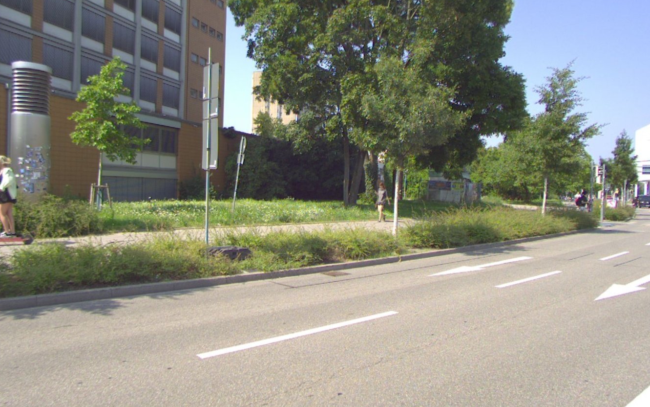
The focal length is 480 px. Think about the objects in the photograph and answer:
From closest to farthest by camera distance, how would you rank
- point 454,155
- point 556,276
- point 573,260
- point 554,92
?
point 556,276 < point 573,260 < point 554,92 < point 454,155

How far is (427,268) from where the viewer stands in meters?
10.5

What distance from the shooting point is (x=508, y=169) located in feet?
185

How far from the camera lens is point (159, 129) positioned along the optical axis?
26.4 metres

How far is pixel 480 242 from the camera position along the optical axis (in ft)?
49.6

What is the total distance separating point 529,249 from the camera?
14601mm

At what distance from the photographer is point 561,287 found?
28.0ft

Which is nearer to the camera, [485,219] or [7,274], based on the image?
[7,274]

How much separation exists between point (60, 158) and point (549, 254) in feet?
62.2

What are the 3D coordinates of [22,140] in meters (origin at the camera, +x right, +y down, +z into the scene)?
(-7.71, -1.55, 11.65)

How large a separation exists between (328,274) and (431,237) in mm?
5430

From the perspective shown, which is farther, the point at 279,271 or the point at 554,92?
the point at 554,92

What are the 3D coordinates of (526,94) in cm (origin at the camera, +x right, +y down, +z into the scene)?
(987, -517, 2503)

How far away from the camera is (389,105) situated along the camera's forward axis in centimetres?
1272

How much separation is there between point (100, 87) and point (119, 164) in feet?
28.4

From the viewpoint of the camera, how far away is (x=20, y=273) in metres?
6.45

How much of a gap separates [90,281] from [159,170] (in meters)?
20.4

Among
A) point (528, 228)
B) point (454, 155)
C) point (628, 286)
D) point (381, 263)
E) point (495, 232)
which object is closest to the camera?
point (628, 286)

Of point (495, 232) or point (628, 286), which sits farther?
point (495, 232)

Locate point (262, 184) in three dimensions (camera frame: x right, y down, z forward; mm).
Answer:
(-4317, -1247, 32753)

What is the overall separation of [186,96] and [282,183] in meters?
21.3

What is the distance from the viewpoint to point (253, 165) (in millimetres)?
31978

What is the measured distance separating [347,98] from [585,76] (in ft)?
31.6
